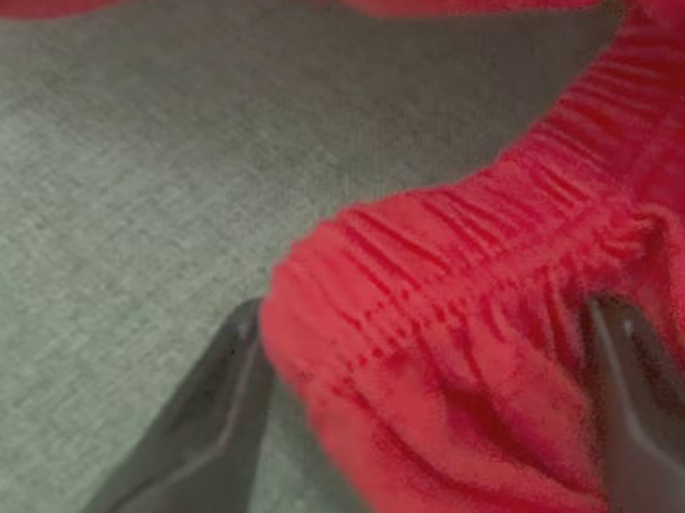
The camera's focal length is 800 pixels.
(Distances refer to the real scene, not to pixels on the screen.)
The distance from point column 159, row 25 to point column 371, row 446 is 93 mm.
Between point column 280, row 141 and point column 443, row 293, the nearer to the camera turns out to be point column 443, row 293.
A straight line from point column 443, row 293 to point column 280, row 141 would be 49 mm long.
The Euclidean distance from point column 608, row 502 to point column 190, row 213 measures 72 mm.
